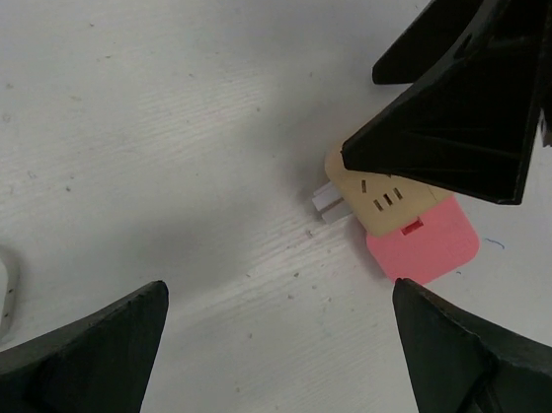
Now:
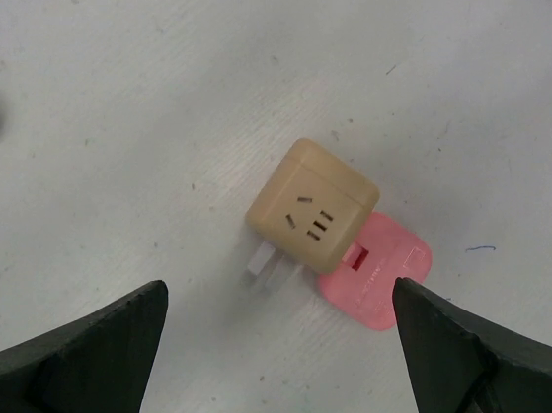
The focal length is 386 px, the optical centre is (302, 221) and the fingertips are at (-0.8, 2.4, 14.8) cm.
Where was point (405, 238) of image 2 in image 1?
[461, 223]
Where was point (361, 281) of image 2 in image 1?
[405, 245]
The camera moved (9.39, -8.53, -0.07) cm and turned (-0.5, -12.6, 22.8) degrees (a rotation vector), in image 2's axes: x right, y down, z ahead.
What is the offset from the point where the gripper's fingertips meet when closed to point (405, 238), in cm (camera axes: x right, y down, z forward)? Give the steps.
In image 1: (461, 223)
Lens distortion: small
With the camera's turn undone = (461, 223) rotated by (0.5, 12.6, -22.8) degrees = (555, 132)
Disparity in x = 555 - 405 = 150 px
Pixels from centre = 555 - 302 = 253 px
Depth = (focal length · move right - pixels from centre · move ahead) / disparity = (386 · 9.39 - 253 · (-0.07)) / 150 = (3624.54 - (-17.71)) / 150 = 3642.25 / 150 = 24.3 cm
Right of the camera = (x - centre x) · depth / focal length = (405 - 302) · 24.3 / 386 = 6.5 cm
Down from the camera = (y - centre y) · depth / focal length = (238 - 221) · 24.3 / 386 = 1.1 cm
Offset = (right, down, depth) - fingertips = (6.5, 1.1, 24.3) - (-0.8, 2.4, 14.8) = (7.3, -1.3, 9.5) cm
Between the fingers? no
